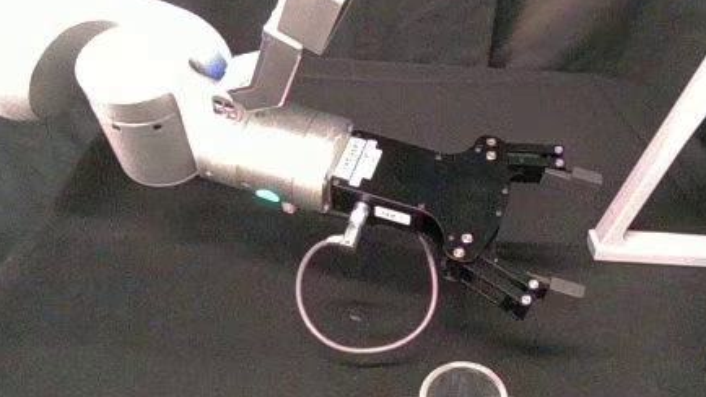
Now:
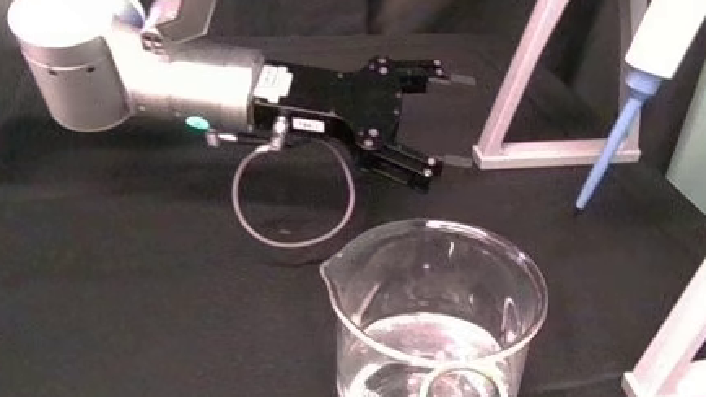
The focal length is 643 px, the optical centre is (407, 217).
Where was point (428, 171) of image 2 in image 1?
[528, 297]
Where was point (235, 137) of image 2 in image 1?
[310, 211]
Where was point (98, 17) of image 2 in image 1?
[175, 64]
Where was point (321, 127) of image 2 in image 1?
[407, 220]
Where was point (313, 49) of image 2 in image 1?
[427, 80]
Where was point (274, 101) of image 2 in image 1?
[355, 184]
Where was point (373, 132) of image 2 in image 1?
[466, 238]
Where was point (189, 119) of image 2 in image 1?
[259, 191]
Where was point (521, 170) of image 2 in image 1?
[644, 266]
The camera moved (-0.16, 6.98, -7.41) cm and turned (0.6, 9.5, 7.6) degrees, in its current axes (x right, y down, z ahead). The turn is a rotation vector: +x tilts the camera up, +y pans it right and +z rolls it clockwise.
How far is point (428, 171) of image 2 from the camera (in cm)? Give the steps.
Same point in image 1: (528, 297)
Lens distortion: small
Corrected for the turn = (528, 297) rotated by (-0.6, -9.5, -7.6) degrees = (430, 293)
Disparity in y = 293 - 171 = 122 px
Pixels from centre = 293 - 217 = 76 px
Depth = (focal length * move down - pixels from centre * move ahead) / disparity = (643 * 6.98 - 76 * (-7.41)) / 122 = (4488.14 - (-563.16)) / 122 = 5051.3 / 122 = 41.4 cm
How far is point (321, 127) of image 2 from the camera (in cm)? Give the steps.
Same point in image 1: (407, 220)
Lens distortion: small
Corrected for the turn = (407, 220) rotated by (-0.6, -9.5, -7.6) degrees = (301, 234)
Disparity in y = 234 - 127 = 107 px
Pixels from centre = 234 - 217 = 17 px
Depth = (focal length * move down - pixels from centre * move ahead) / disparity = (643 * 6.98 - 17 * (-7.41)) / 107 = (4488.14 - (-125.97)) / 107 = 4614.11 / 107 = 43.1 cm
